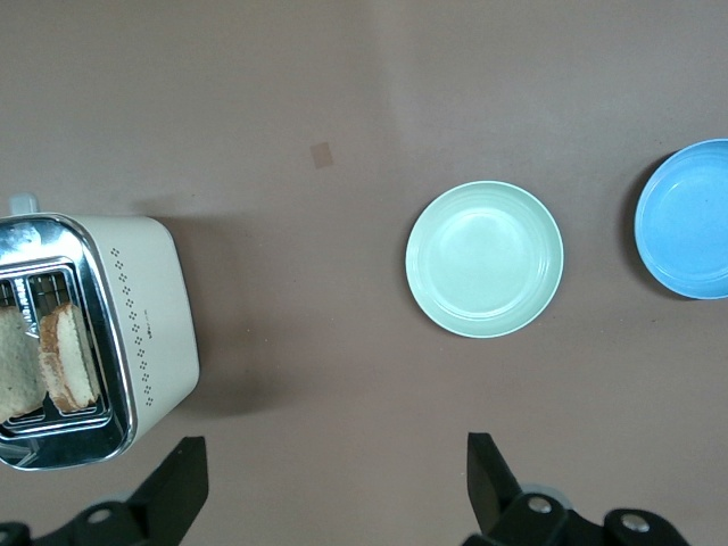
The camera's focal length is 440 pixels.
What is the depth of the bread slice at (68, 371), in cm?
42.3
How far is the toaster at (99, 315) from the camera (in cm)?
43.8
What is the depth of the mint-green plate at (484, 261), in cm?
55.5
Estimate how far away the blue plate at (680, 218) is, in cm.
54.7
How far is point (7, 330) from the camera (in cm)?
41.2
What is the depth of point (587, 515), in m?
0.617
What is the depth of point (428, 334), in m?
0.590
